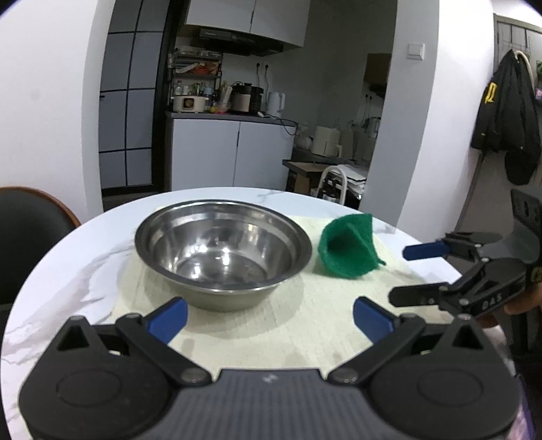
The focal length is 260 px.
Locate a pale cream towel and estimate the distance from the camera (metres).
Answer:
[289, 327], 0.201 metres

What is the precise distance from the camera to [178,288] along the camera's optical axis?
6.92 inches

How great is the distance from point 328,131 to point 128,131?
1.739 meters

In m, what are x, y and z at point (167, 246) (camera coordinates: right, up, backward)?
(-0.099, -0.024, -0.233)

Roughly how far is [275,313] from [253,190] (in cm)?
31.7

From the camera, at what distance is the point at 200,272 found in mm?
241

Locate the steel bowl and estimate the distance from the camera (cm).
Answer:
[221, 251], 27.0 cm

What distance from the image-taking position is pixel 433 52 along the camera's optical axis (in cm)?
77.2

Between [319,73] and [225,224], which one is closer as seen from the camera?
[225,224]

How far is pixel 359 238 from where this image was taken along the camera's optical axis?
28.4 cm

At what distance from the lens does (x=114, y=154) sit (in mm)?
1935

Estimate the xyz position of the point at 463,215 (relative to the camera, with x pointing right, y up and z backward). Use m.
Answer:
(1.407, 0.062, -1.498)

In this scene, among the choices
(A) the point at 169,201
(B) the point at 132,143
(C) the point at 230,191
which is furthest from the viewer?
(B) the point at 132,143

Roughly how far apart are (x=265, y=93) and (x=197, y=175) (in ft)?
3.539

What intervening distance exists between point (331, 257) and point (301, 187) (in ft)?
4.617

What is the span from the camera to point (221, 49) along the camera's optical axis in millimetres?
1812

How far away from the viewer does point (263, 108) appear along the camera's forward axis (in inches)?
84.88

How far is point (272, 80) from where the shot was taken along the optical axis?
87.40 inches

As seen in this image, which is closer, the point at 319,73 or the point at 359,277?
the point at 359,277
